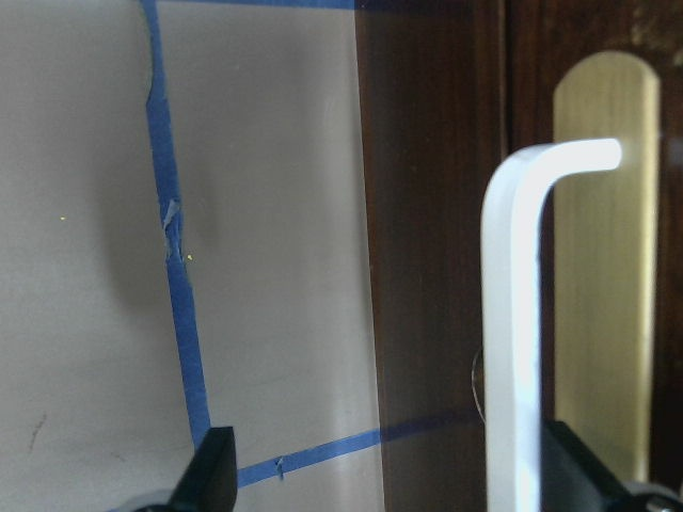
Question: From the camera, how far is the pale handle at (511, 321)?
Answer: around 0.121 meters

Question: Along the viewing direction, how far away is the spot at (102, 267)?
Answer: around 0.226 meters

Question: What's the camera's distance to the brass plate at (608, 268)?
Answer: around 0.129 meters

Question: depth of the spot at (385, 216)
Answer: around 0.252 meters

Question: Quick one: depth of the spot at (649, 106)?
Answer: around 0.117 meters

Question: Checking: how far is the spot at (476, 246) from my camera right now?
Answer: around 0.185 meters

